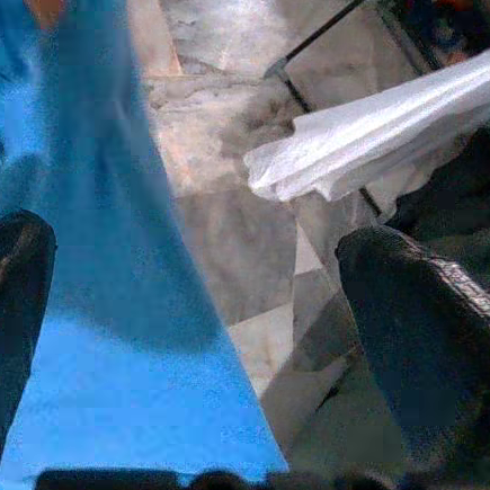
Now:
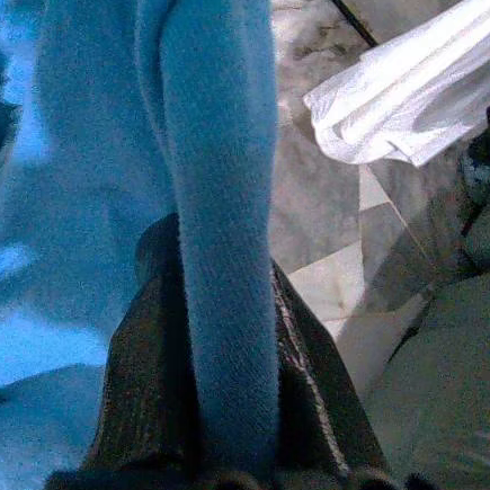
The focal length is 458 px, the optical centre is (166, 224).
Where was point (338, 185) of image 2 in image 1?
[276, 248]
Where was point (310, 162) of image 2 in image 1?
[252, 226]
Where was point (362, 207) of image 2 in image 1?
[296, 272]
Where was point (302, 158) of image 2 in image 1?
[245, 221]
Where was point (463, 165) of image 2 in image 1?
hidden
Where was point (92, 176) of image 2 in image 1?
moved
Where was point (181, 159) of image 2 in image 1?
moved
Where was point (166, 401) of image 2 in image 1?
on the gripper
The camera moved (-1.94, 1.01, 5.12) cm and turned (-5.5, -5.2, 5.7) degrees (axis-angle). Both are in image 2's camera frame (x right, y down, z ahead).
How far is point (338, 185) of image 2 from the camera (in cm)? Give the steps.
Same point in image 1: (276, 248)
Lens distortion: small
With the camera's turn undone = (276, 248) rotated by (5.5, 5.2, -5.7) degrees = (321, 191)
Shift in x = 321 − 338 = -17 px
Pixels from centre = 321 − 166 = 155 px
Depth = (focal length × move right − pixels from centre × move ahead) ÷ shift = (458 × (-1.94) − 155 × 5.12) ÷ (-17) = (-888.52 − 793.6) ÷ (-17) = -1682.12 ÷ (-17) = 98.9 cm
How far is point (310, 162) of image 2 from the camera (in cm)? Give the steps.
Same point in image 1: (252, 226)
Lens distortion: small
With the camera's turn undone = (252, 226) rotated by (5.5, 5.2, -5.7) degrees = (294, 171)
Shift in x = 294 − 310 = -16 px
Pixels from centre = 294 − 166 = 128 px
Depth = (focal length × move right − pixels from centre × move ahead) ÷ shift = (458 × (-1.94) − 128 × 5.12) ÷ (-16) = (-888.52 − 655.36) ÷ (-16) = -1543.88 ÷ (-16) = 96.5 cm
